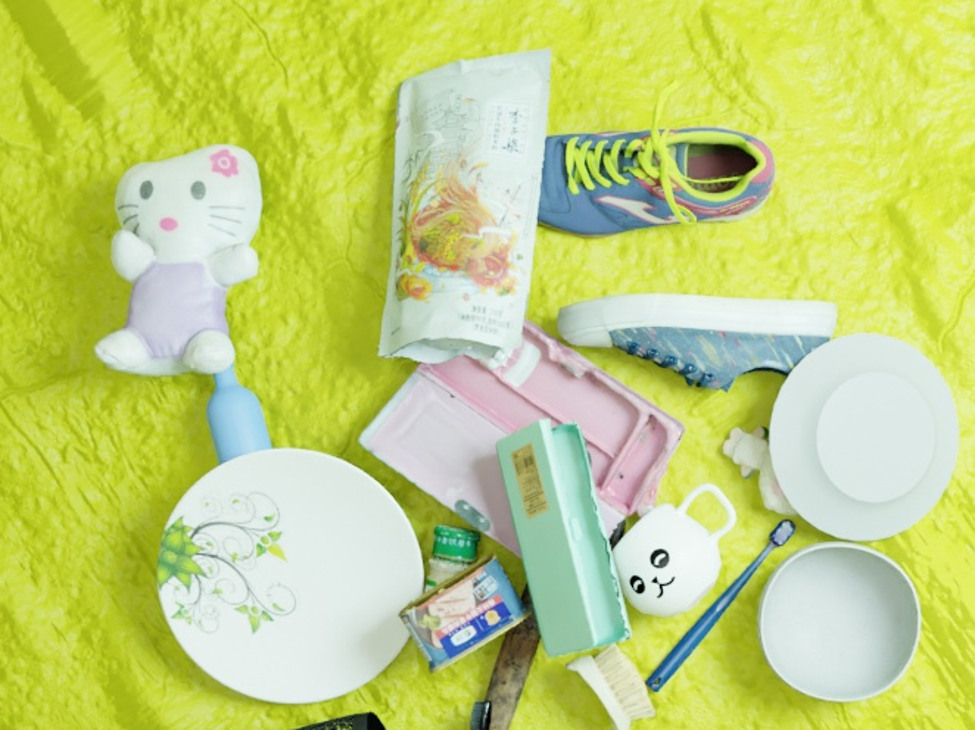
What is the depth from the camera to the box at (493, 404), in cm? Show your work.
Edge pixels: (419, 364), (629, 515)
Actual size across the line of sight ≈ 22.1 cm
Size in pixels = √((629 - 419)² + (515 - 364)²) = 259 px
Focal length ≈ 1350 px
Depth = focal length × actual size / size in pixels = 1350 × 22.1 / 259 = 115.2 cm
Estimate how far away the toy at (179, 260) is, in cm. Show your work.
Edge pixels: (200, 148), (171, 375)
Actual size across the line of sight ≈ 19.8 cm
Size in pixels = √((200 - 171)² + (375 - 148)²) = 229 px
Depth = focal length × actual size / size in pixels = 1350 × 19.8 / 229 = 116.7 cm
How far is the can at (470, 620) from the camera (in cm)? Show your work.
Edge pixels: (414, 640), (512, 585)
Actual size across the line of sight ≈ 9.4 cm
Size in pixels = √((512 - 414)² + (640 - 585)²) = 112 px
Depth = focal length × actual size / size in pixels = 1350 × 9.4 / 112 = 113.3 cm
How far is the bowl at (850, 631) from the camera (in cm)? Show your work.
Edge pixels: (757, 622), (921, 622)
Actual size across the line of sight ≈ 13.7 cm
Size in pixels = 921 - 757 = 164 px
Depth = focal length × actual size / size in pixels = 1350 × 13.7 / 164 = 112.8 cm
